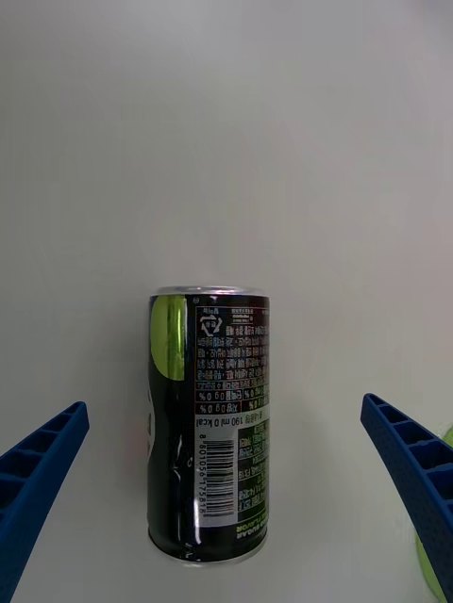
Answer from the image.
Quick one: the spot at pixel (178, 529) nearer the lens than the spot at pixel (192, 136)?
Yes
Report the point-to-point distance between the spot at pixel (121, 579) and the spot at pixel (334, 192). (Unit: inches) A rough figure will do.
9in
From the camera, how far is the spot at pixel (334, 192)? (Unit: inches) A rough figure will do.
9in
